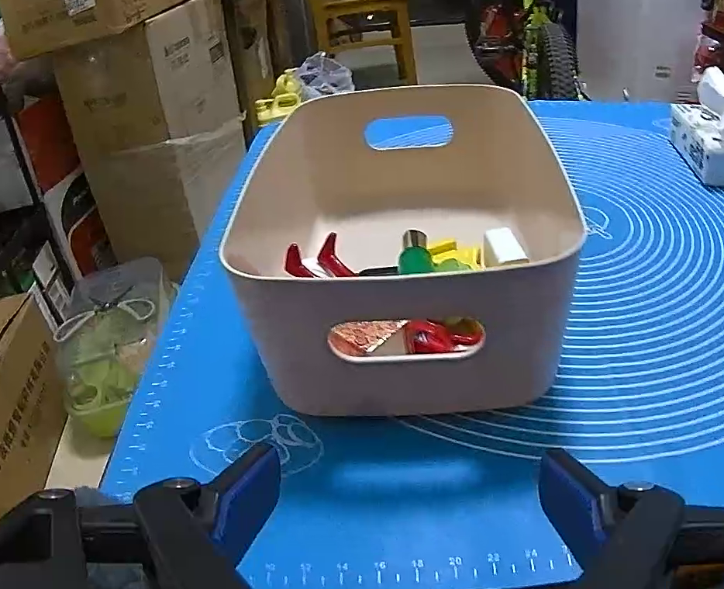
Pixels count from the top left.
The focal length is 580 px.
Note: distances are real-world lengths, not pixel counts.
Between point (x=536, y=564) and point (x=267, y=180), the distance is 30.9 cm.
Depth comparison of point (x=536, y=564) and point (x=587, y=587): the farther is point (x=536, y=564).
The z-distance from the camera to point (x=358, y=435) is 34.2 cm.
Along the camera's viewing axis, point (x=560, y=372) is 35.8 cm out.
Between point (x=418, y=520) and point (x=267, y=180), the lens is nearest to point (x=418, y=520).
